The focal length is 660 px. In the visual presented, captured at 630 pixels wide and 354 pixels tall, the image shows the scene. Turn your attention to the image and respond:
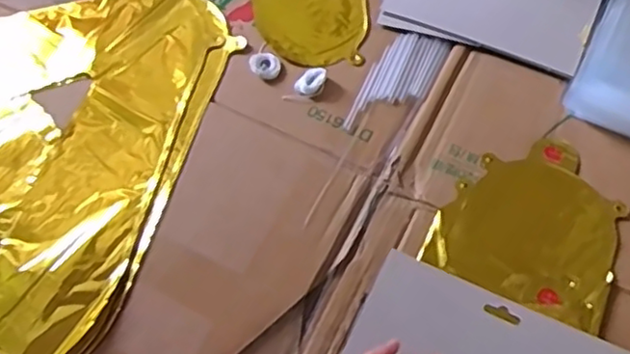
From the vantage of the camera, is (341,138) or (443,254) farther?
(341,138)

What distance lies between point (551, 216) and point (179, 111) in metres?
0.346

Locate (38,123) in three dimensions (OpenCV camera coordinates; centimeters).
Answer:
(-26.3, -5.1, 63.1)

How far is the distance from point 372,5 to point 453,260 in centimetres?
29.0

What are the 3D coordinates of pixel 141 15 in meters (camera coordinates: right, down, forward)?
(-0.182, -0.169, 0.683)

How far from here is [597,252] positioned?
0.537 metres

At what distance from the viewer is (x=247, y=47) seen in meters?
0.657

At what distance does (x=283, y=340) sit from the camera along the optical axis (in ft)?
1.728

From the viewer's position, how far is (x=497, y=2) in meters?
0.675

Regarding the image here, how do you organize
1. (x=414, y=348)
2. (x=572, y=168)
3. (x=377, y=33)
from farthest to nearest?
(x=377, y=33)
(x=572, y=168)
(x=414, y=348)

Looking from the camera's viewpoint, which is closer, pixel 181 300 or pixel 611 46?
pixel 181 300

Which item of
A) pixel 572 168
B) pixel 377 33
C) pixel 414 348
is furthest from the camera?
pixel 377 33

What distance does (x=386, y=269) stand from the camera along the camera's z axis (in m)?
0.540

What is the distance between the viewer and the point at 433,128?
606 mm

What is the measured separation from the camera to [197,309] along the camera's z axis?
53.7 cm

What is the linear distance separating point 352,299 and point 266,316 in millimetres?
69

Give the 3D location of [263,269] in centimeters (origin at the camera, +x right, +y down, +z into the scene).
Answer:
(-4.2, 7.5, 55.0)

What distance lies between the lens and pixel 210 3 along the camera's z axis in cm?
68.8

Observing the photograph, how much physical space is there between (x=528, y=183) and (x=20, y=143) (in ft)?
1.526

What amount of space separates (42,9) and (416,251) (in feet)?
1.545

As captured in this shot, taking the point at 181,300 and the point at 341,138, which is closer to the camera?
the point at 181,300

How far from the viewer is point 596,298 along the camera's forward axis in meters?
0.520

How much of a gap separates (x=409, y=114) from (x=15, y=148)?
369 millimetres
